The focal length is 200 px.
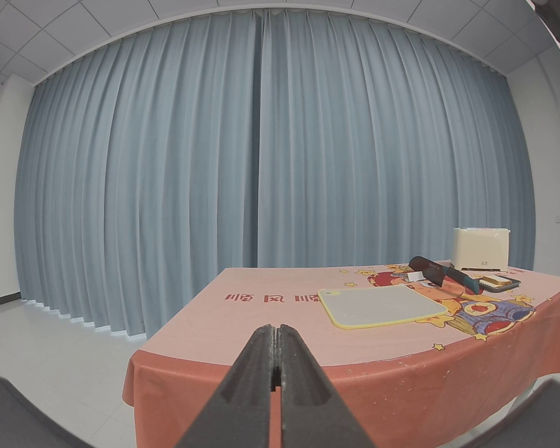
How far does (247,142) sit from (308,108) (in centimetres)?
50.8

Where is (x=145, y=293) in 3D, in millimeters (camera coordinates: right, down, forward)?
(-996, 521, 1249)

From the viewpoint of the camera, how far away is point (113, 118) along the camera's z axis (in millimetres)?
1253

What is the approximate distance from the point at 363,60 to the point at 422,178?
1050 millimetres

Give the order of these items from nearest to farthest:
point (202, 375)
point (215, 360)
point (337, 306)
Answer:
point (202, 375) → point (215, 360) → point (337, 306)

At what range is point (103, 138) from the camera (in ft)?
4.072

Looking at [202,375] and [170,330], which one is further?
[170,330]

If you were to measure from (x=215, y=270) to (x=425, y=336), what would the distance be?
1.191 metres

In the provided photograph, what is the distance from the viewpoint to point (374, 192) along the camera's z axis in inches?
50.62

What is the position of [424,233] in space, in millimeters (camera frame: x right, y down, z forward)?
(1065, 66, 1297)

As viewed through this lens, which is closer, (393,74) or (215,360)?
(215,360)

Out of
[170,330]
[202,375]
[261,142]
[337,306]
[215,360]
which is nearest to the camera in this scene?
[202,375]

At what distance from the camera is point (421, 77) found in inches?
50.26

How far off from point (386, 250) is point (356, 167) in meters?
0.602

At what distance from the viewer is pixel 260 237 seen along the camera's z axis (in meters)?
1.236

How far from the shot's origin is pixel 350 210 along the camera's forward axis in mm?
1281

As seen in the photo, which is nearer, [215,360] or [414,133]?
[215,360]

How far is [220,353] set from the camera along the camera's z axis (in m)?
0.243

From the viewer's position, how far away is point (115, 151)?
1.253 metres

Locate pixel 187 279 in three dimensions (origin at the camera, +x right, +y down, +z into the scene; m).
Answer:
(-0.634, 0.381, 1.260)

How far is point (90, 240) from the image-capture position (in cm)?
123.1

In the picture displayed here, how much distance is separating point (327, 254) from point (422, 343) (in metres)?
1.047

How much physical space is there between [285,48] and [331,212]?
1355 mm
